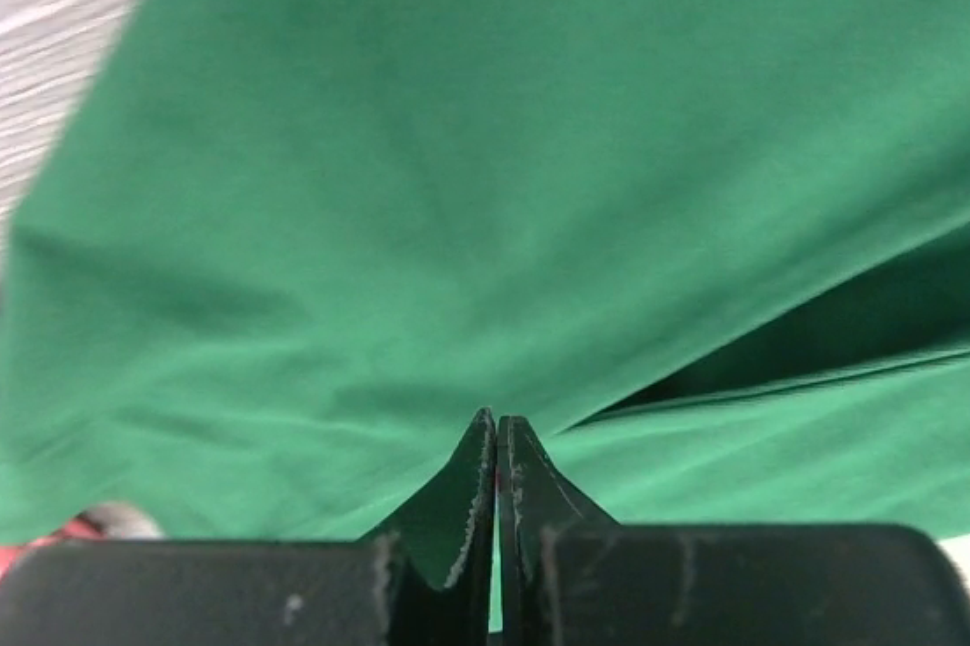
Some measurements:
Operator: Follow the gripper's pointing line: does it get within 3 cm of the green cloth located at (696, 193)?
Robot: nope
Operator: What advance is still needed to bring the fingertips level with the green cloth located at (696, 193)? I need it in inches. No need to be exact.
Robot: 1
